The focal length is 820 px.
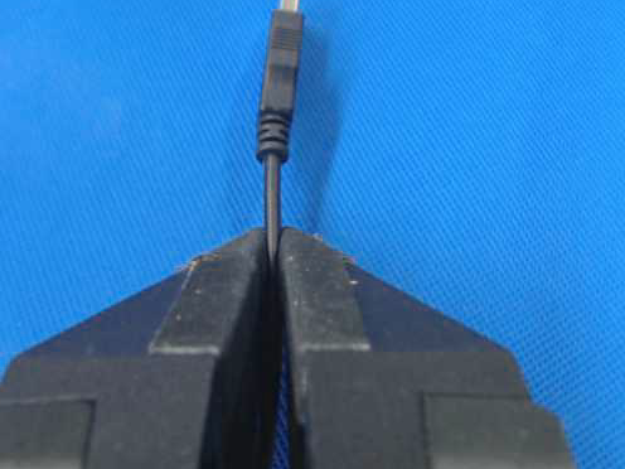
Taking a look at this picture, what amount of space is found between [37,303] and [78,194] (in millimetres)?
26

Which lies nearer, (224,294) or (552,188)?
(224,294)

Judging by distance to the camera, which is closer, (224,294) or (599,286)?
(224,294)

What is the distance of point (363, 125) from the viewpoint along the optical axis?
0.182m

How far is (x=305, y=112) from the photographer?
183 millimetres

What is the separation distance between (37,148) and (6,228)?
0.78 inches

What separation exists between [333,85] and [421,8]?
29 millimetres

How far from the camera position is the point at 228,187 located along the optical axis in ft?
0.586

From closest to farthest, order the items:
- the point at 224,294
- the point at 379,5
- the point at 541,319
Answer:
the point at 224,294, the point at 541,319, the point at 379,5

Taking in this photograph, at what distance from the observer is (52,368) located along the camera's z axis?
0.249ft

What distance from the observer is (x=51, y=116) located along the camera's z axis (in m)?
0.183

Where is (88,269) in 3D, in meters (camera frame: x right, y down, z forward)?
(-0.047, 0.007, 0.171)

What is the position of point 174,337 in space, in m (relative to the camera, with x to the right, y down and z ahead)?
(-0.016, 0.012, 0.092)

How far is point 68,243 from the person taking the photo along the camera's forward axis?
0.570 ft

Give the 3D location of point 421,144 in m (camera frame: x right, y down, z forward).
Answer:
(0.024, -0.020, 0.182)

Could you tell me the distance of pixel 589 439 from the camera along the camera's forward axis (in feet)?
0.526

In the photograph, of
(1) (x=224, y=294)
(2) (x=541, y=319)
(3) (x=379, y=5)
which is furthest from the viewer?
(3) (x=379, y=5)

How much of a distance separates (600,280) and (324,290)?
87 mm

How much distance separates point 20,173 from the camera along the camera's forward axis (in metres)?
0.179

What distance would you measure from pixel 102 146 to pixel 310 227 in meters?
0.051

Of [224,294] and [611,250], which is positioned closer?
[224,294]

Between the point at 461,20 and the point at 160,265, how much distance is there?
0.294 feet

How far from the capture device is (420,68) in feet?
0.613
